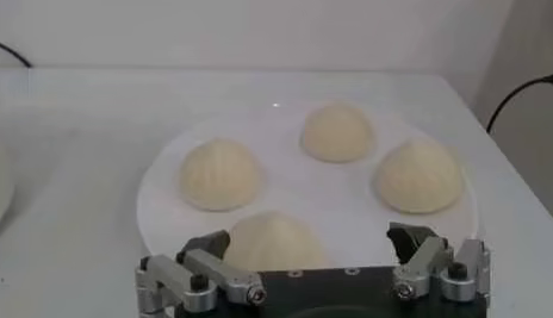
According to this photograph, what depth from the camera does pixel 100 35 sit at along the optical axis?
66.0 centimetres

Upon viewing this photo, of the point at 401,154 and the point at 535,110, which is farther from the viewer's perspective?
the point at 535,110

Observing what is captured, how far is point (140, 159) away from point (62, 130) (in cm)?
14.1

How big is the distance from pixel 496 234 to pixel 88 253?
0.358 meters

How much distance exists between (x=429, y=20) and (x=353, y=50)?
127 mm

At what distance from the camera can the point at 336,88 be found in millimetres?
610

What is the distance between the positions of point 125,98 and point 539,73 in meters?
0.636

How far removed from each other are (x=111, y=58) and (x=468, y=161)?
591mm

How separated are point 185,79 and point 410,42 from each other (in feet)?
1.228

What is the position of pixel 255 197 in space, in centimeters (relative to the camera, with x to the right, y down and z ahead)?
(-2.0, 3.7, 38.9)

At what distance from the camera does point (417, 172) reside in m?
0.350

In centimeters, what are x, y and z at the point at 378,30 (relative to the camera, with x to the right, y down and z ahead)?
(16.4, -20.7, 61.8)

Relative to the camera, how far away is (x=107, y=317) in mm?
288

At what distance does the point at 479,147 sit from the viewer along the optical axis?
1.524 ft

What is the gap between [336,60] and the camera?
656mm

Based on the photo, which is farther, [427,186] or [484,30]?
[484,30]

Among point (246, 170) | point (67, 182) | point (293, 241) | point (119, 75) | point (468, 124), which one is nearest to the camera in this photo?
point (293, 241)

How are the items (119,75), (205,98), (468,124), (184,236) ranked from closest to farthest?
(184,236) < (468,124) < (205,98) < (119,75)

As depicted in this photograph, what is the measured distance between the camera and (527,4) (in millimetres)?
561

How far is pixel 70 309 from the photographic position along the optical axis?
11.61 inches

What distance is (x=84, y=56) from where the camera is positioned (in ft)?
2.250

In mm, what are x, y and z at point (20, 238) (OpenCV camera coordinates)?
(-227, 71, 357)

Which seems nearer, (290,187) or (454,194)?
(454,194)
